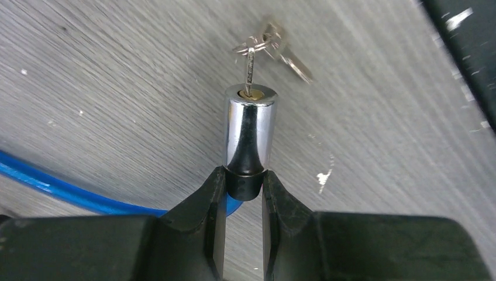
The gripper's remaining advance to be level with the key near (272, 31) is 44 millimeters.
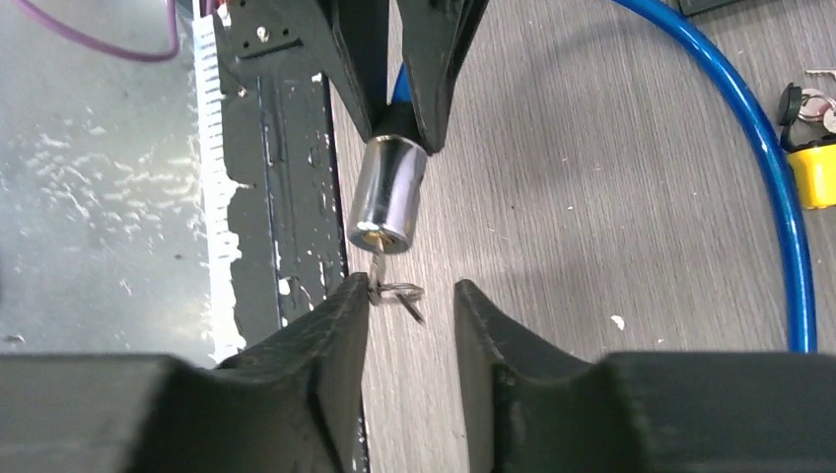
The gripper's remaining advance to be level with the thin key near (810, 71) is 167 millimeters.
